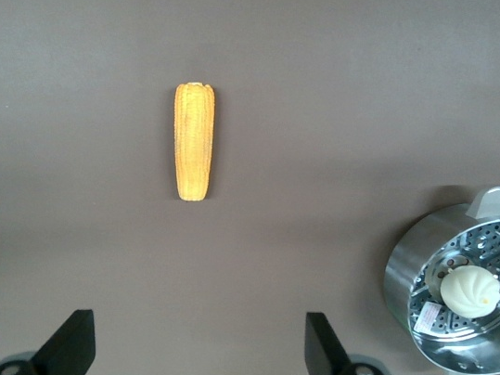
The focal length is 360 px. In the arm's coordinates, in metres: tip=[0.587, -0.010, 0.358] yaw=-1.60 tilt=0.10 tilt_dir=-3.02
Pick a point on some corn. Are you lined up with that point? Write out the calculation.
Corn: at (194, 97)
Where the gripper would land: (213, 178)
Error right in the image ≈ -0.020 m
Error up in the image ≈ 0.111 m
Image right, in the arm's axes = (cos(yaw), sin(yaw)) = (cos(-1.60), sin(-1.60)) = (-0.029, -1.000)
Image up, in the arm's axes = (-sin(yaw), cos(yaw)) = (1.000, -0.029)
Move = error right · image right + error up · image up = -0.020 · (-0.029, -1.000) + 0.111 · (1.000, -0.029) = (0.112, 0.017) m
New position = tip + move = (0.587, -0.010) + (0.112, 0.017) = (0.699, 0.007) m
Distance to move = √(0.112² + 0.017²) = 0.113 m
Lined up (within 0.02 m)? 0.113 ≥ 0.02, so no
